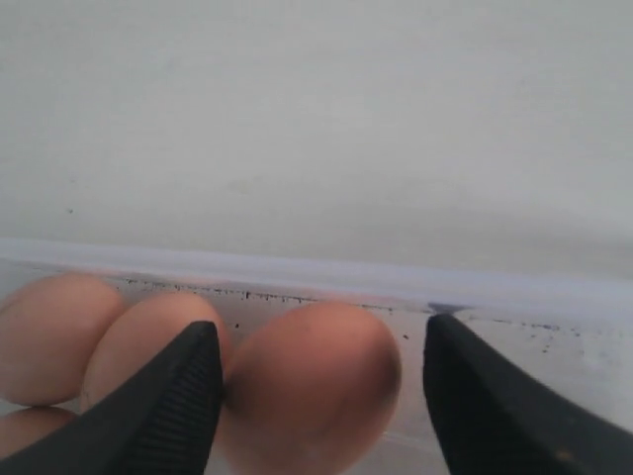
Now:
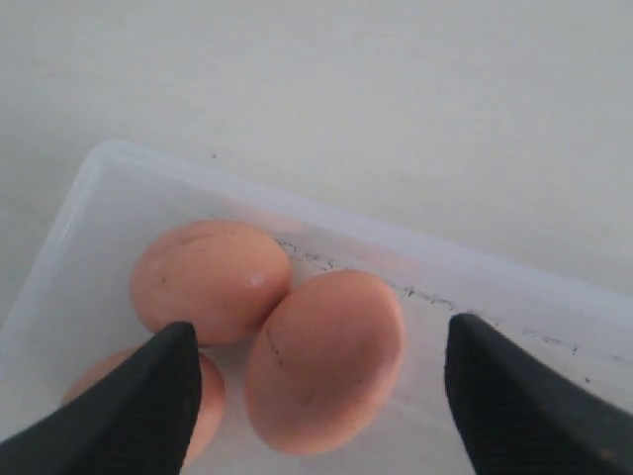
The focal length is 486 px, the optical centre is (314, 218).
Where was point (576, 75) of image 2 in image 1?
[360, 38]
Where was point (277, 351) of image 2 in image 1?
[87, 394]
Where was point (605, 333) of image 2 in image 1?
[424, 285]
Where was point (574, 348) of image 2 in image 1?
[398, 308]
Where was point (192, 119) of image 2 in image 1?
[40, 179]
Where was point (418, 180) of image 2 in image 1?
[242, 182]
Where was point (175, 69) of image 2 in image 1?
[19, 136]
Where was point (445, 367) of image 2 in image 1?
on the gripper
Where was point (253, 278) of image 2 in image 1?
[67, 327]
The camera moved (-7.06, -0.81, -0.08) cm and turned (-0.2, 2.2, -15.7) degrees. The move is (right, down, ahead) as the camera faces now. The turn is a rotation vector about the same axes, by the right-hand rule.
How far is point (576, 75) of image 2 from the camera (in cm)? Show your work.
Match in image 1: (360, 38)
Lens distortion: small
Without the rotation = (360, 38) rotated by (0.2, -2.2, 15.7) degrees = (389, 54)
Shift in x = 389 − 576 = -187 px
Pixels from centre = 389 − 314 = 75 px
Depth = (focal length × move right − pixels from centre × move ahead) ÷ shift = (486 × (-7.06) − 75 × (-0.08)) ÷ (-187) = (-3431.16 − (-6)) ÷ (-187) = -3425.16 ÷ (-187) = 18.3 cm
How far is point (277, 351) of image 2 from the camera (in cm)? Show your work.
Match in image 1: (87, 394)
Lens distortion: small
Without the rotation = (87, 394) rotated by (0.2, -2.2, 15.7) degrees = (24, 324)
Shift in x = 24 − 277 = -253 px
Pixels from centre = 24 − 314 = -290 px
Depth = (focal length × move right − pixels from centre × move ahead) ÷ shift = (486 × (-7.06) − (-290) × (-0.08)) ÷ (-253) = (-3431.16 − 23.2) ÷ (-253) = -3454.36 ÷ (-253) = 13.7 cm
